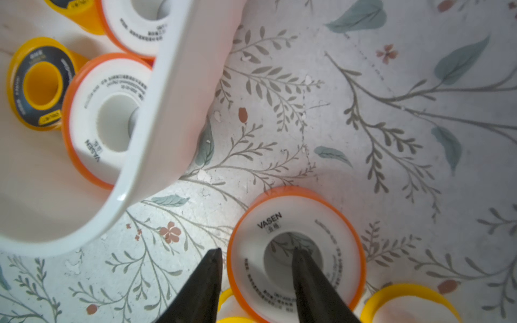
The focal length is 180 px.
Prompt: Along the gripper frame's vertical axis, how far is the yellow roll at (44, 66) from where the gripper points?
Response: up by 0.085 m

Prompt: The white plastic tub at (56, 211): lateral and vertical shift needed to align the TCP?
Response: left by 0.095 m / up by 0.028 m

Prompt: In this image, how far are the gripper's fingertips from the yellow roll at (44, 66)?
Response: 0.177 m

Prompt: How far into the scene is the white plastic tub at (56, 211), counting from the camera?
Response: 0.086 m

